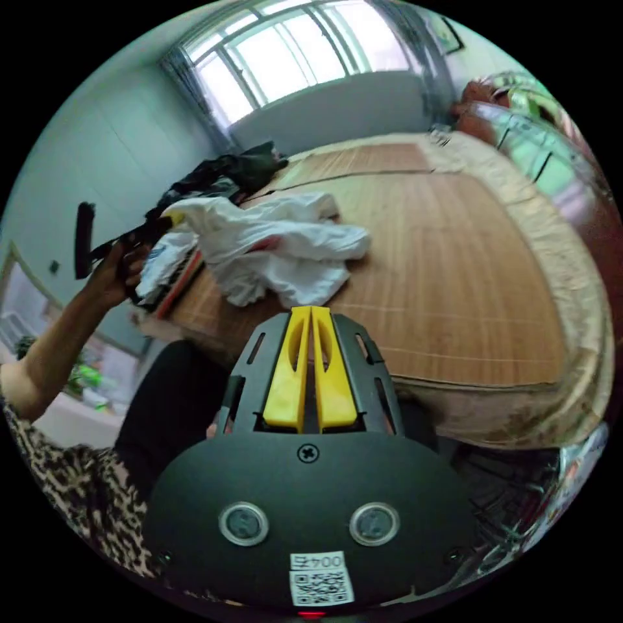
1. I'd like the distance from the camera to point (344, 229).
16.0 inches
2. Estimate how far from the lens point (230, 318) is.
16.5 inches
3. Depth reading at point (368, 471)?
1.6 inches
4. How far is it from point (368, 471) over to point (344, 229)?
17.9 inches
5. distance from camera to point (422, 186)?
17.9 inches
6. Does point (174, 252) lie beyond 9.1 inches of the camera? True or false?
true
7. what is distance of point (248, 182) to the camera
35.8 inches
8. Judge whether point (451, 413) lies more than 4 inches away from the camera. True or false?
true
